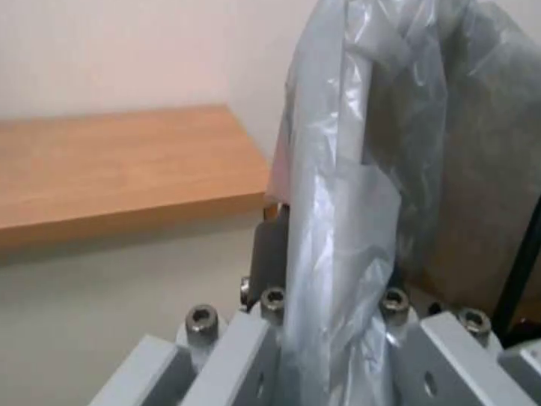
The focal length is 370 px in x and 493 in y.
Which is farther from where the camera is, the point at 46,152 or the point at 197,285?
the point at 46,152

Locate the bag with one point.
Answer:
(343, 242)

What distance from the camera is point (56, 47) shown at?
1.764 feet

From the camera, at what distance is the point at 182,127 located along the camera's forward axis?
1.597ft

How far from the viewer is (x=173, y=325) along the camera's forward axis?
13.34 inches

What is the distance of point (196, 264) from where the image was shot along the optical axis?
12.93 inches

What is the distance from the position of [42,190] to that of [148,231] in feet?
0.33

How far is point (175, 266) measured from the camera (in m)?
0.32

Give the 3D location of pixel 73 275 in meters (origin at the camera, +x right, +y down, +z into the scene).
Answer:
(-0.161, 0.045, 0.301)

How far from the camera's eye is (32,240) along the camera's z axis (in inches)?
10.71

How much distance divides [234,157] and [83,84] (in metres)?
0.32

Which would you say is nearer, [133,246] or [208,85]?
[133,246]

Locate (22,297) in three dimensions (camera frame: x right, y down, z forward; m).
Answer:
(-0.199, 0.057, 0.295)

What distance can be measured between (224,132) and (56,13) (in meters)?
0.29

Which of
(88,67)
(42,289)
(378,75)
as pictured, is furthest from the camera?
(88,67)

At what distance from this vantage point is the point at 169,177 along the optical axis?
335mm

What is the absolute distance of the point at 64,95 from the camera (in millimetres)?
556

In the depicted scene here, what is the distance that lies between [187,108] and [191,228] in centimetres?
32.0
